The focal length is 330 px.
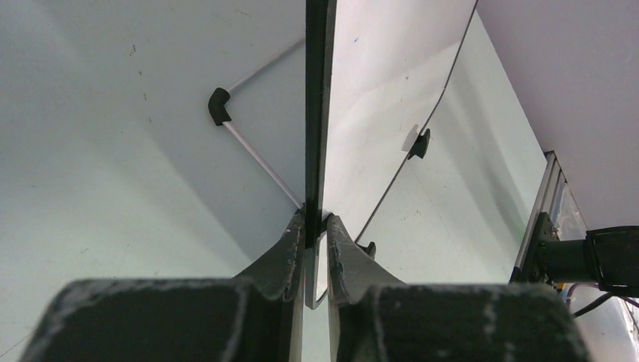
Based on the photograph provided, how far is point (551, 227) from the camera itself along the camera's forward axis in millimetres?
572

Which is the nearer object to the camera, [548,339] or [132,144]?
[548,339]

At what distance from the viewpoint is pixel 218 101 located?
224 millimetres

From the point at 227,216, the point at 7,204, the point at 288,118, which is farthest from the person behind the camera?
the point at 288,118

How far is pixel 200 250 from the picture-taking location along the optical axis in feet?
0.646

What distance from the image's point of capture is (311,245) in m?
0.134

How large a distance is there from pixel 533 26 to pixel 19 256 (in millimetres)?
781

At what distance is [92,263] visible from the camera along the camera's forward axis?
0.162m

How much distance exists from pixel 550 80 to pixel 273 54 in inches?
24.45

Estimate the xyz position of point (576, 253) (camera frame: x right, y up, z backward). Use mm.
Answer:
(363, -102, -456)

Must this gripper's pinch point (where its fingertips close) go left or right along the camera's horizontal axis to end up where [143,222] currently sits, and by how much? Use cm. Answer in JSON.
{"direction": "left", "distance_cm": 9.8}

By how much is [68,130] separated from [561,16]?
74.7 cm

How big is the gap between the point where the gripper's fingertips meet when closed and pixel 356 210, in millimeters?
50

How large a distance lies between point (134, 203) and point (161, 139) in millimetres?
42

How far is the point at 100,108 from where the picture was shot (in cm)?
18.1

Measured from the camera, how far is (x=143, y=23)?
0.208 m

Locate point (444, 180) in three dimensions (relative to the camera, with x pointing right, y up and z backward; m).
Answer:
(0.149, 0.001, -0.395)

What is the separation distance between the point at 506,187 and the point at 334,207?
466 millimetres

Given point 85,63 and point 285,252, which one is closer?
point 285,252

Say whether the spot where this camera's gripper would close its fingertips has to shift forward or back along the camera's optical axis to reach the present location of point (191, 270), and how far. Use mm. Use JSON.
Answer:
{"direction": "forward", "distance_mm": 41}

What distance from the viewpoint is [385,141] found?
19.2cm

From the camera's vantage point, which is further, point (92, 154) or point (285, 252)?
point (92, 154)

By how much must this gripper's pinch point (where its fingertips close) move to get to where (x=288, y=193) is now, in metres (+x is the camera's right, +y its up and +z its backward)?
(-0.023, 0.010, -0.097)

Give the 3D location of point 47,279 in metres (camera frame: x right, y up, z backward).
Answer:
(-0.129, -0.046, -0.150)

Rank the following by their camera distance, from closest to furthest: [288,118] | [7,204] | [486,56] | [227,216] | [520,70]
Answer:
[7,204], [227,216], [288,118], [486,56], [520,70]

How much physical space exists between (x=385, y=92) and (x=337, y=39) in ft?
0.222

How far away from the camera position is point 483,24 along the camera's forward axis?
2.065 feet
